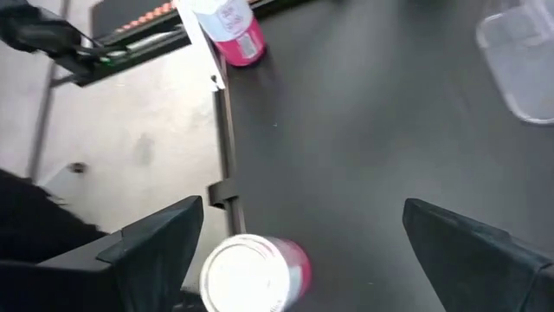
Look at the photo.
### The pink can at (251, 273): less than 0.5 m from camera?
Yes

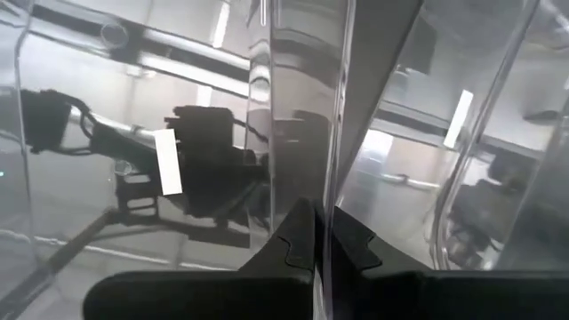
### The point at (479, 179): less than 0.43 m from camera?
Yes

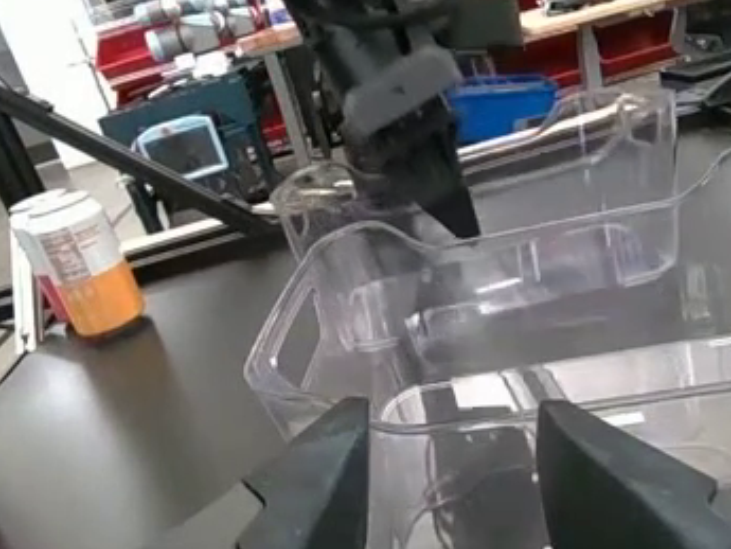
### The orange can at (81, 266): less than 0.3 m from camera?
No

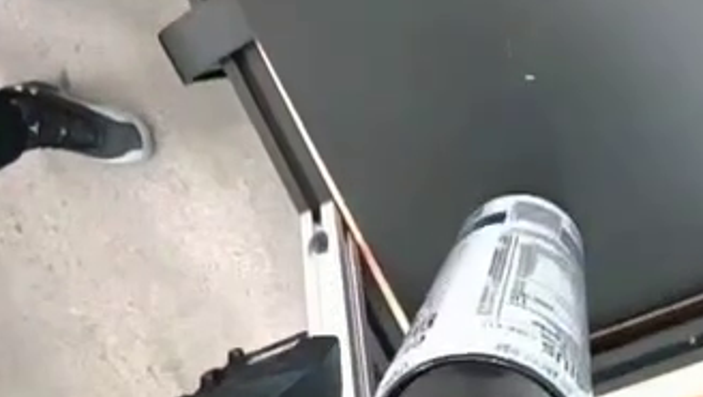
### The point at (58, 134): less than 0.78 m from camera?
No

